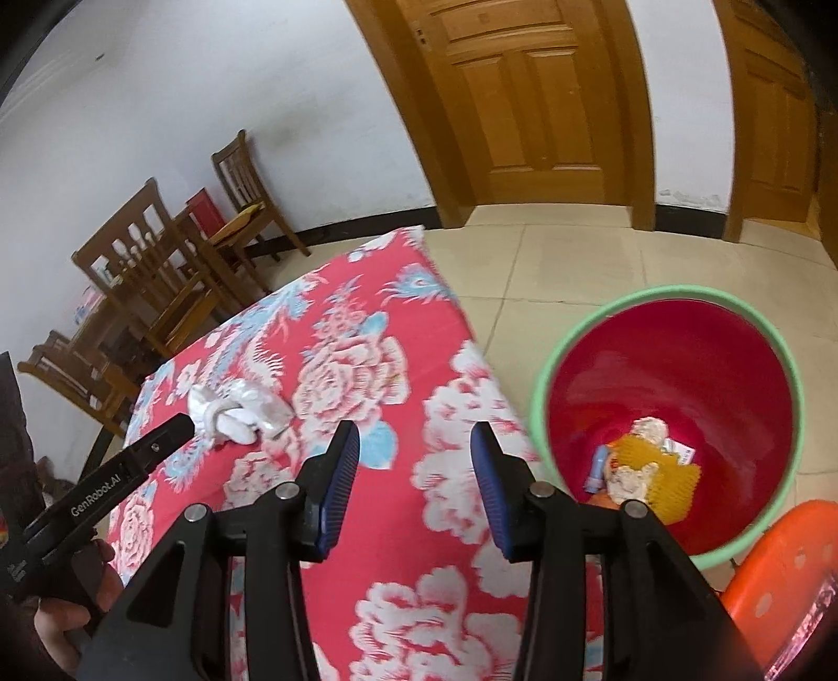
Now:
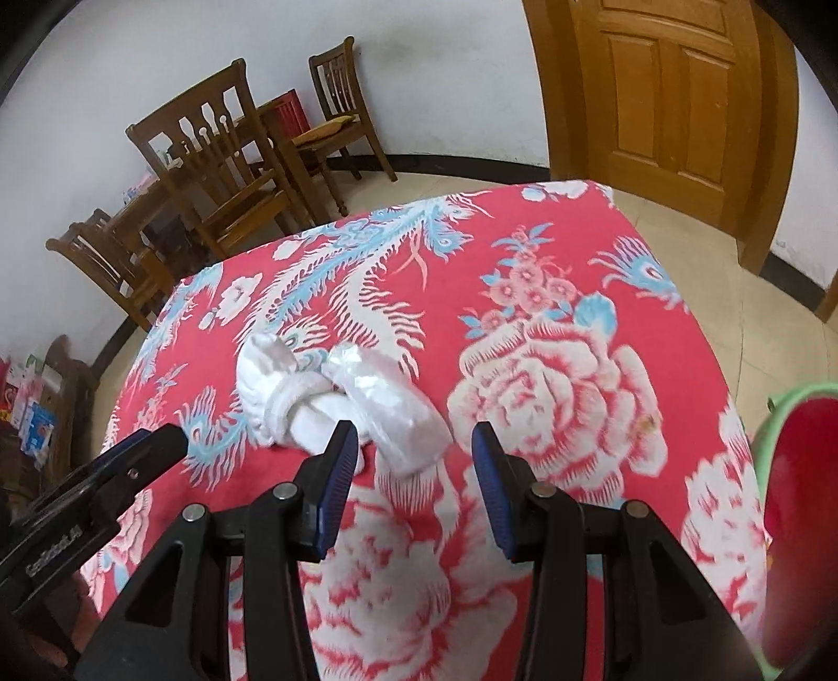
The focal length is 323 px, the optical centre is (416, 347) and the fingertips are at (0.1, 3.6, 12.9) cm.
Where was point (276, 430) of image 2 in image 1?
[210, 430]
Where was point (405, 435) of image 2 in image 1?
[263, 412]
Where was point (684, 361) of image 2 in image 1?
[431, 332]
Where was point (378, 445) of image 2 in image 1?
[261, 427]
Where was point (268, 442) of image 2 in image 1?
[211, 444]
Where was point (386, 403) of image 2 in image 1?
[256, 403]
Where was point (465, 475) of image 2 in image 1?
[300, 429]
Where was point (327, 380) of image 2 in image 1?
[233, 401]
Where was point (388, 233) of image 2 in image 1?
[269, 313]
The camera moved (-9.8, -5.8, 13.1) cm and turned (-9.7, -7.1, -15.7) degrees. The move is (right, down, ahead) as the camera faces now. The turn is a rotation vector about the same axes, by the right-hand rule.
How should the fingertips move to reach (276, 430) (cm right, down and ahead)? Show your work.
In image 1: (210, 430)
Lens distortion: large, but it has little effect on this depth
Corrected for the turn = (210, 430) rotated by (9.7, 7.1, 15.7) degrees = (258, 322)
Parallax in y = 322 − 430 = -108 px
Pixels from centre = 322 − 347 = -25 px
Depth = (focal length × move down − pixels from centre × move ahead) / parallax = (323 × (-5.8) − (-25) × 13.1) / (-108) = (-1873.4 − (-327.5)) / (-108) = -1545.9 / (-108) = 14.3 cm
Right of the camera ≈ -6.8 cm
Down from the camera ≈ 4.0 cm
From the fingertips = (right, down, depth) − fingertips = (-6.8, 4.0, 14.3) − (0.1, 3.6, 12.9) = (-6.9, 0.4, 1.4) cm
Would the fingertips close on that exact spot? no
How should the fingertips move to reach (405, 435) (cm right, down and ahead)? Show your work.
In image 1: (263, 412)
Lens distortion: small
Corrected for the turn = (263, 412) rotated by (9.7, 7.1, 15.7) degrees = (306, 319)
Parallax in y = 319 − 435 = -116 px
Pixels from centre = 319 − 347 = -28 px
Depth = (focal length × move down − pixels from centre × move ahead) / parallax = (323 × (-5.8) − (-28) × 13.1) / (-116) = (-1873.4 − (-366.8)) / (-116) = -1506.6 / (-116) = 13.0 cm
Right of the camera = (x − centre x) × depth / focal length = (405 − 416) × 13.0 / 323 = -0.4 cm
Down from the camera = (y − centre y) × depth / focal length = (435 − 347) × 13.0 / 323 = 3.5 cm
From the fingertips = (right, down, depth) − fingertips = (-0.4, 3.5, 13.0) − (0.1, 3.6, 12.9) = (-0.5, -0.1, 0.1) cm
Would the fingertips close on that exact spot? yes
